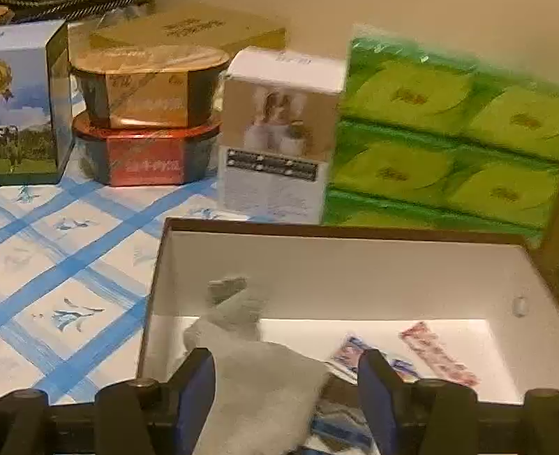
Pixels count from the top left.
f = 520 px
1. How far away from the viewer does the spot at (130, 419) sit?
8.5 centimetres
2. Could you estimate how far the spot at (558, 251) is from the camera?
54.9 centimetres
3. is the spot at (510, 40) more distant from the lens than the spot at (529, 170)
yep
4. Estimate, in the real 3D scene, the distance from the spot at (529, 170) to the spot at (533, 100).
7.9 centimetres
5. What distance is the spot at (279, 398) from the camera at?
37.4 centimetres
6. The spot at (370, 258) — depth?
47.4 centimetres
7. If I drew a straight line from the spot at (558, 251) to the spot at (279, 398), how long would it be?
38.4 centimetres
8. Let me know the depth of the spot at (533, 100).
49.0 centimetres
